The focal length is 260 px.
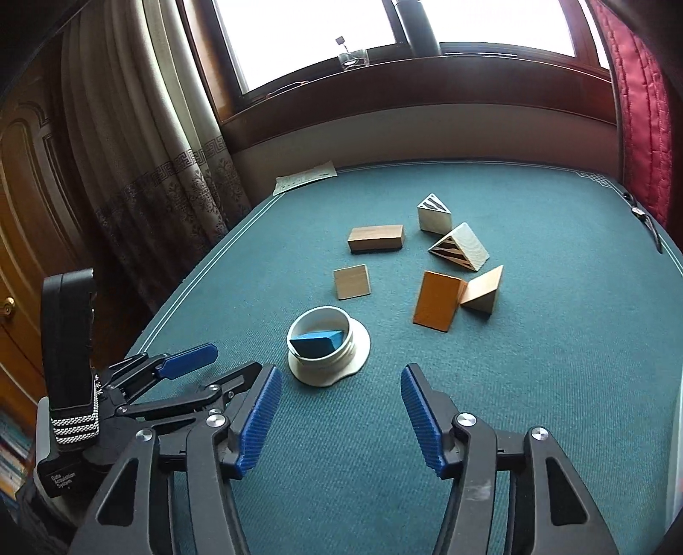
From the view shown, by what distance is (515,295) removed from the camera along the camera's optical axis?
187mm

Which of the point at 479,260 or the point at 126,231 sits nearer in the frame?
the point at 479,260

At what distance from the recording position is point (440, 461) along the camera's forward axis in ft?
0.21

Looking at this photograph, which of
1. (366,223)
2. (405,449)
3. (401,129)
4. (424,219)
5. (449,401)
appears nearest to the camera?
(449,401)

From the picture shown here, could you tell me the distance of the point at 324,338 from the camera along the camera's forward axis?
0.17m

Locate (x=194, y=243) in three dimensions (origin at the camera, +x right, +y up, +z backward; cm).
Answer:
(-47.6, 18.2, -73.2)

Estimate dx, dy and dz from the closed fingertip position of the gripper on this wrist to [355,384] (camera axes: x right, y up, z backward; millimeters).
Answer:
(7, -22, -46)

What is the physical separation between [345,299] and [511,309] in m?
0.14

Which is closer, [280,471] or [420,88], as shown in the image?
[280,471]

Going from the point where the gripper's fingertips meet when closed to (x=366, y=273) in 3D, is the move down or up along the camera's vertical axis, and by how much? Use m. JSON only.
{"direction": "up", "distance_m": 0.060}

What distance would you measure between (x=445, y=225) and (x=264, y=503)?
29.6 centimetres

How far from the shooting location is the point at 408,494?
112mm

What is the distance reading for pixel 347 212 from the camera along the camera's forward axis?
0.37 metres

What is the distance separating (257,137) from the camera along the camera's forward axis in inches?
23.66

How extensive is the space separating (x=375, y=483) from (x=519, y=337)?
0.14 meters

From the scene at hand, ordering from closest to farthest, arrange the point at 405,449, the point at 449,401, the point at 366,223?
the point at 449,401 → the point at 405,449 → the point at 366,223

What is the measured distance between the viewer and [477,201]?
12.17 inches

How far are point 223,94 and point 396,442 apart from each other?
0.92 metres

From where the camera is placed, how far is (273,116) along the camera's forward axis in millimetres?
545

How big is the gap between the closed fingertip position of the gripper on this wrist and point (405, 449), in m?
0.06

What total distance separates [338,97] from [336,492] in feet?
2.21

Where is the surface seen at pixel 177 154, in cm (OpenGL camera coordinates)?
(-46.3, 40.8, -54.5)

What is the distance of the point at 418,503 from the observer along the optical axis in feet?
0.35

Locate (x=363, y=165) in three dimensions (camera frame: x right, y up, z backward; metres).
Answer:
(0.046, 0.300, -0.531)

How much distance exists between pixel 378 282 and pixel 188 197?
2.290 ft

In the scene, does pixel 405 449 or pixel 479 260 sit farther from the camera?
pixel 479 260

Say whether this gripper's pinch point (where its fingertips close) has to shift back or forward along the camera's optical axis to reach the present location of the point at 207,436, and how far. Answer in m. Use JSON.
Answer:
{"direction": "back", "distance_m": 0.064}
